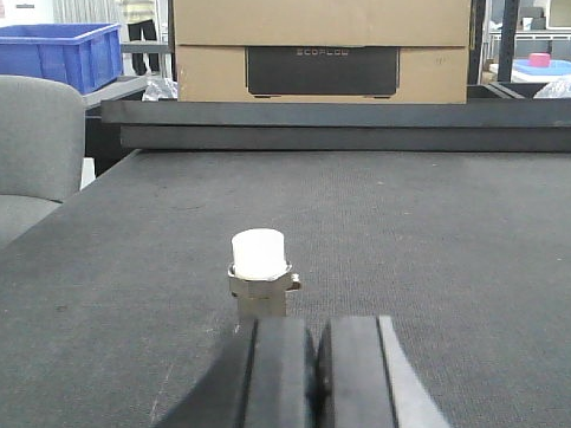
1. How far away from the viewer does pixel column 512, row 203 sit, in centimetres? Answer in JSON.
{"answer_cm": 67.0}
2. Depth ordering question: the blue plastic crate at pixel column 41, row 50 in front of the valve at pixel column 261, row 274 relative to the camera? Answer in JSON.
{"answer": false}
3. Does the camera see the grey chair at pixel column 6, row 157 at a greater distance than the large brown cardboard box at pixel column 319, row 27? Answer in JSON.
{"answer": true}
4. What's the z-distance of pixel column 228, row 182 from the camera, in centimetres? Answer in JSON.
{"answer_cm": 78.4}
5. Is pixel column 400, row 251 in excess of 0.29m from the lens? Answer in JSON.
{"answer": true}
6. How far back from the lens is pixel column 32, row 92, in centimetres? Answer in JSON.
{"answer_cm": 111.7}
